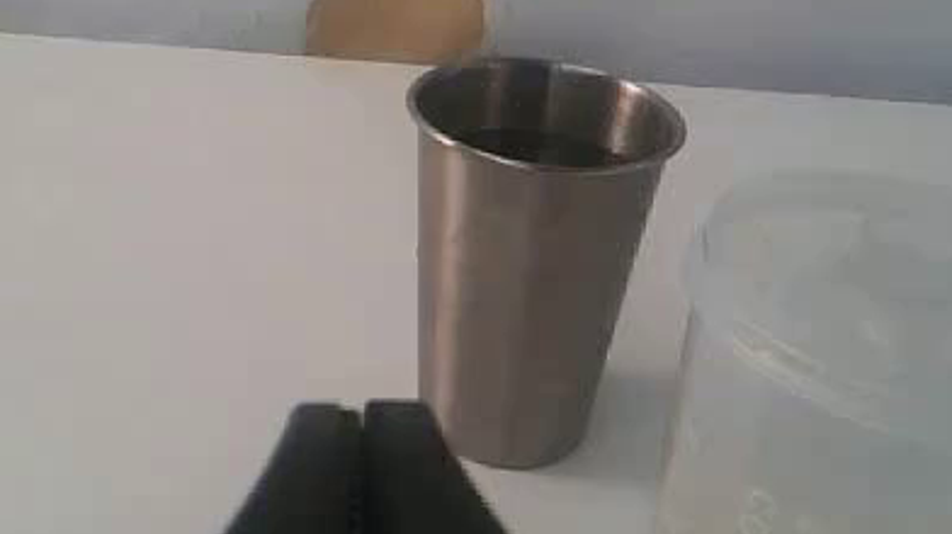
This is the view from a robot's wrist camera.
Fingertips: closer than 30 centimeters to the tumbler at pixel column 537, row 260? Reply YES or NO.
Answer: YES
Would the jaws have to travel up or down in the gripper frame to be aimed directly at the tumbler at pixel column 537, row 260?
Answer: down
